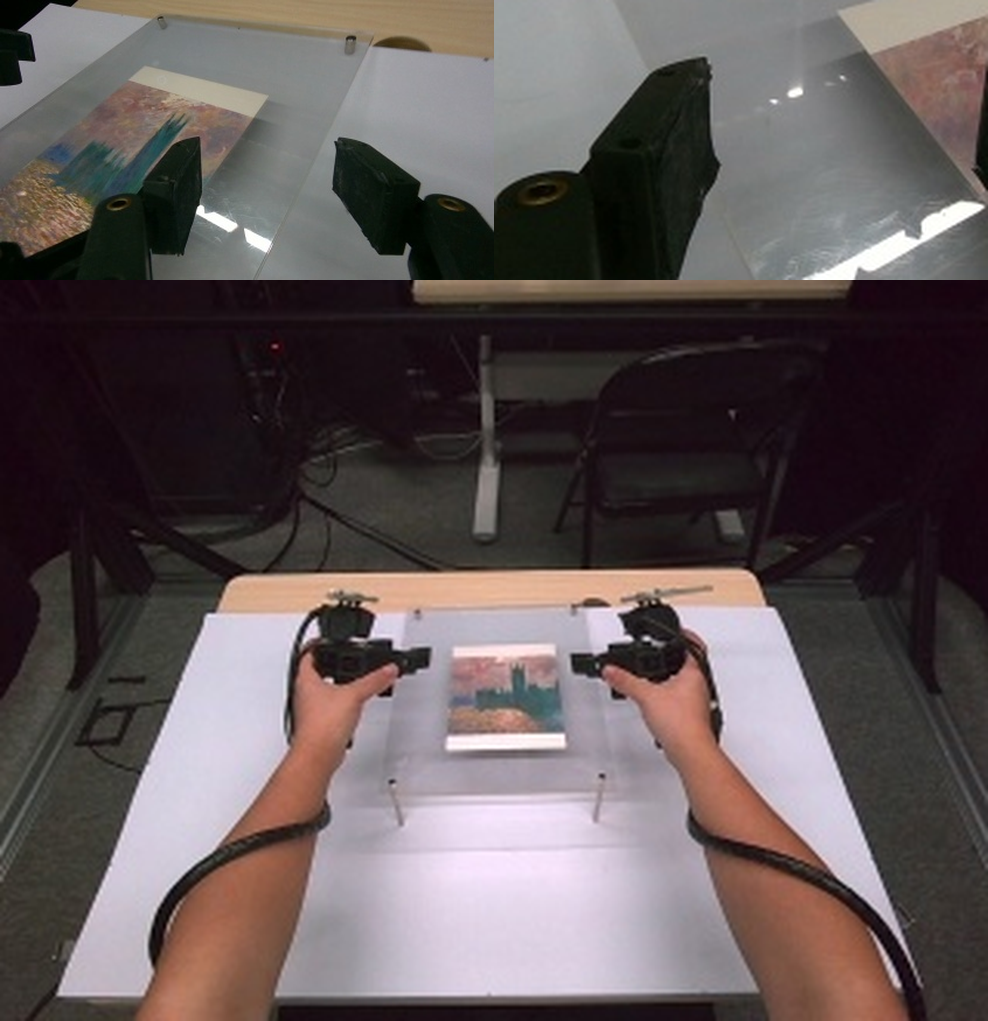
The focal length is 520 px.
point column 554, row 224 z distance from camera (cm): 6.6
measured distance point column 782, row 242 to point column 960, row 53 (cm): 9.0
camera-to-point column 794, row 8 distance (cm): 20.5
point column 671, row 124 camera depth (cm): 7.9
